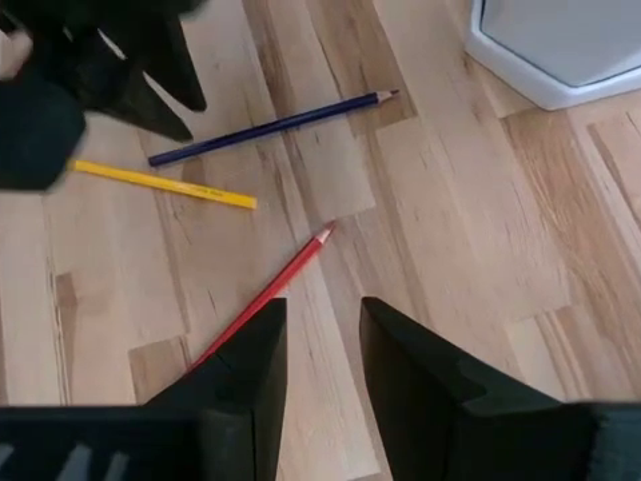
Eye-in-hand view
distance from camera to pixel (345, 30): 11.9 in
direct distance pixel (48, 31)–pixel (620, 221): 11.9 in
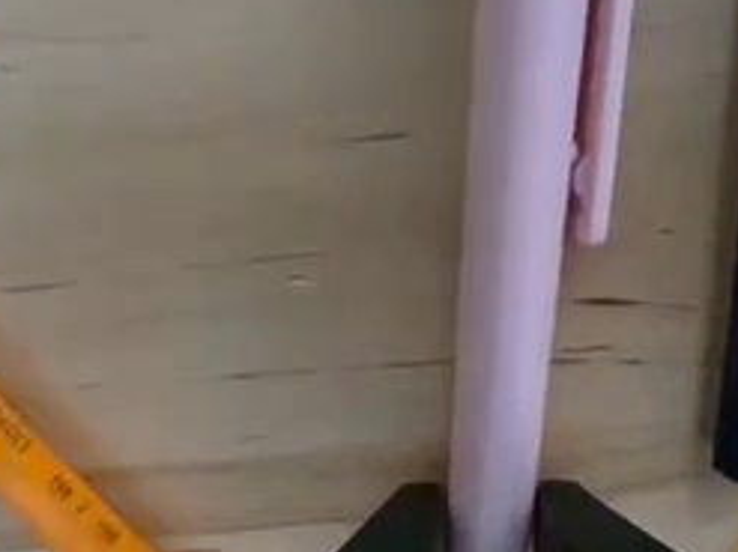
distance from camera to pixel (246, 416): 3.9 in
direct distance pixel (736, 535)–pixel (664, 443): 0.6 in
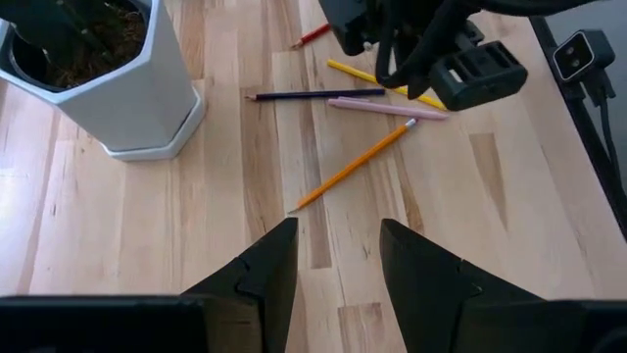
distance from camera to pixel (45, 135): 15.0 in
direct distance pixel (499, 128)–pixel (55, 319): 17.4 in
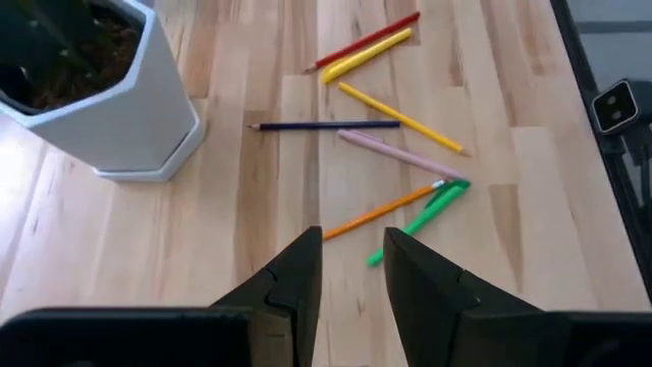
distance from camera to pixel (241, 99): 15.7 in
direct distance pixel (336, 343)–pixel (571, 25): 19.4 in
